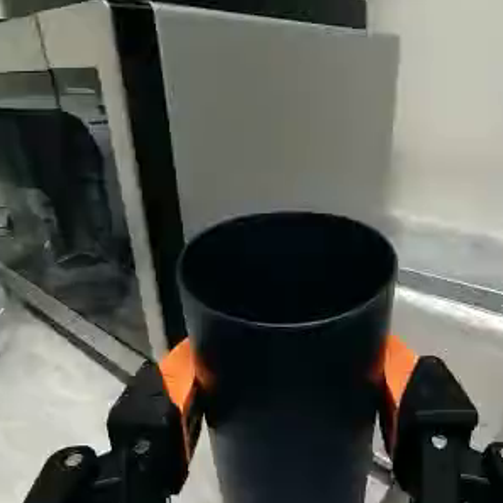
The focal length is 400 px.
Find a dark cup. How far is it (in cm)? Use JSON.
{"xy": [288, 292], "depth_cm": 18.9}
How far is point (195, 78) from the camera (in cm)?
25.8
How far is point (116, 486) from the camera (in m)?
0.114
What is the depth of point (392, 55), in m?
0.455
